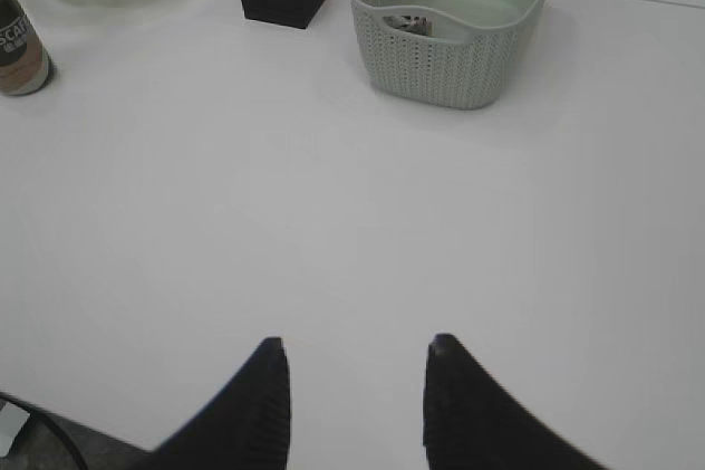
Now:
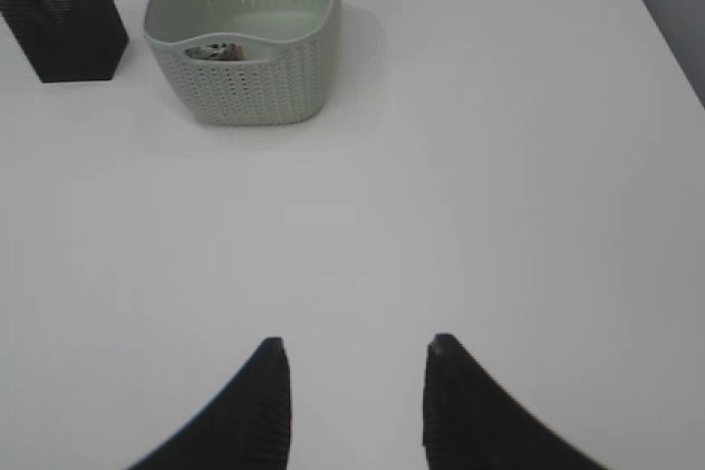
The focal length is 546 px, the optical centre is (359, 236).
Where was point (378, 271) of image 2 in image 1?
[509, 276]
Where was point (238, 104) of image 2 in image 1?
[416, 78]
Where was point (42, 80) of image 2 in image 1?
[246, 16]
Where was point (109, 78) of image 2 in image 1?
[304, 27]
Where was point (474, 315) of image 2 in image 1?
[599, 350]
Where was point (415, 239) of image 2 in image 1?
[556, 255]
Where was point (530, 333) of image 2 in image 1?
[655, 387]
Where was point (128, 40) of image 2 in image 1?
out of view
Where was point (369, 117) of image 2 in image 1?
[542, 121]
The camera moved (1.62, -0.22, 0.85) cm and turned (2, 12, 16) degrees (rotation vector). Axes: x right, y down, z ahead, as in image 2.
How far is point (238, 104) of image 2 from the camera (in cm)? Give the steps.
In image 1: (416, 78)
Lens distortion: small
With the camera's turn undone = (416, 78) rotated by (-2, -12, -16) degrees = (259, 103)
Parallax in x = 259 - 238 = 21 px
Pixels from centre = 259 - 359 = -100 px
Depth = (focal length * move right - pixels from centre * move ahead) / parallax = (546 * 1.62 - (-100) * 0.85) / 21 = (884.52 - (-85)) / 21 = 969.52 / 21 = 46.2 cm
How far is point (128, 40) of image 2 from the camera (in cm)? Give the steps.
In image 1: out of view, so can't triangulate
Depth: about 58.4 cm
